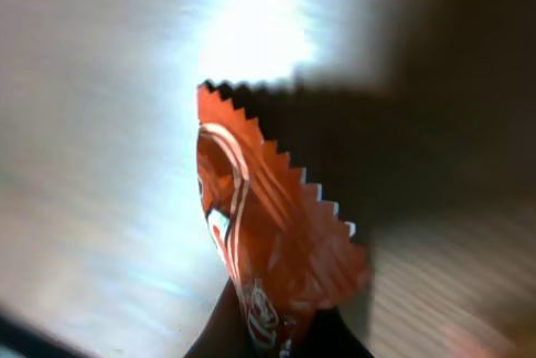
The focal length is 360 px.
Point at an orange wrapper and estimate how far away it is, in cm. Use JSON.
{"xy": [295, 262], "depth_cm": 6.4}
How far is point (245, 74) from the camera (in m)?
0.074
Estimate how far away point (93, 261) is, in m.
0.155
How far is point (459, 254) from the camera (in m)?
0.088
